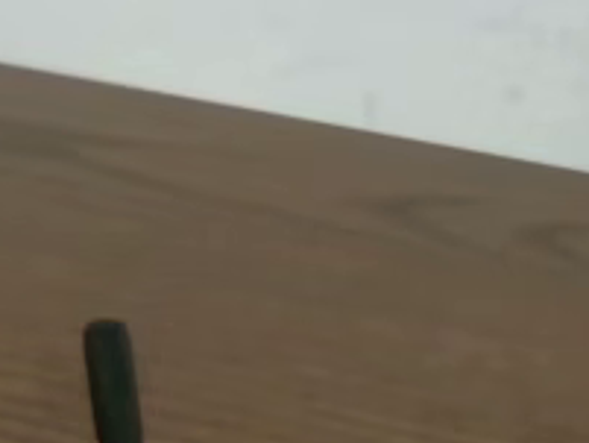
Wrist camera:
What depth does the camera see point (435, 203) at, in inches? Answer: 21.3 in
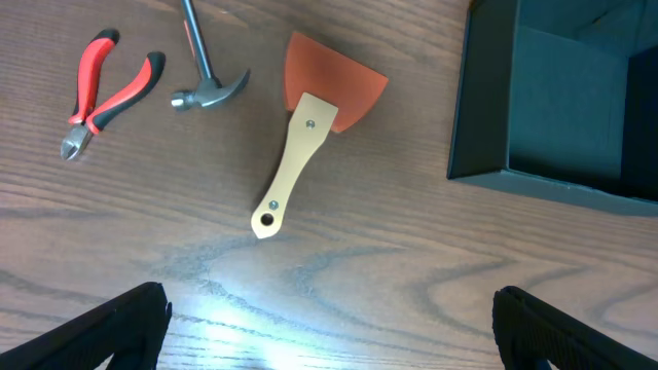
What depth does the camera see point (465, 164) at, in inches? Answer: 11.5 in
